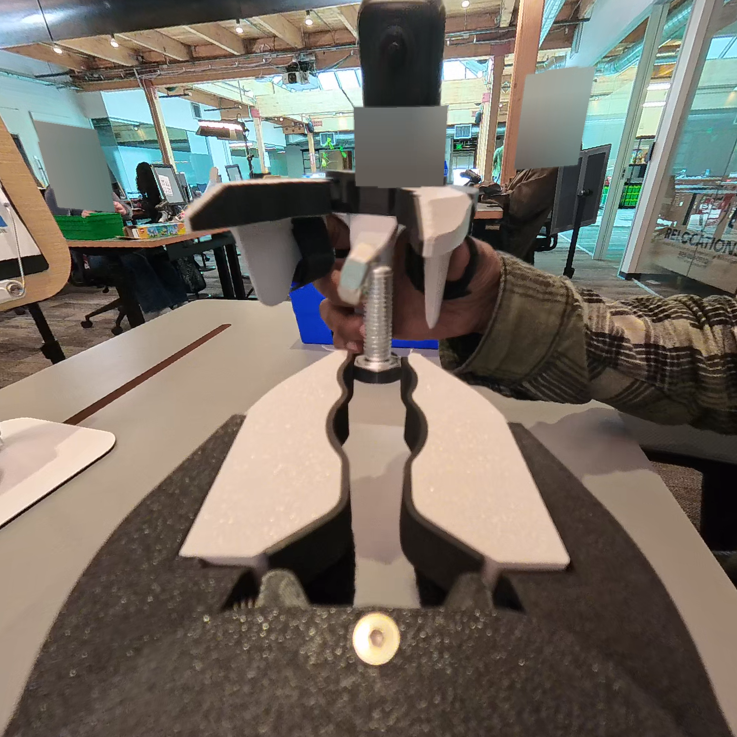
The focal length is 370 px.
**Question:** Quick one: depth of the nut at pixel (377, 365) (millimeters)?
**Answer:** 125

**Question:** The spot at (194, 319) or the spot at (628, 139), which one's closer?
**Answer:** spot at (194, 319)

**Question:** Give me the depth of the spot at (429, 235). (Unit: millimeters)
**Answer:** 123

**Question:** Tell me: the spot at (419, 259) or the spot at (403, 358), which is nearer the camera?
**Answer:** spot at (403, 358)

**Question:** Please identify which of the spot at (592, 47) and the spot at (102, 226) is nearest the camera.
**Answer:** spot at (102, 226)

**Question:** Please determine how far apart the spot at (628, 139) and the nut at pixel (377, 365) are. (Unit: millimeters)
**Answer:** 5481

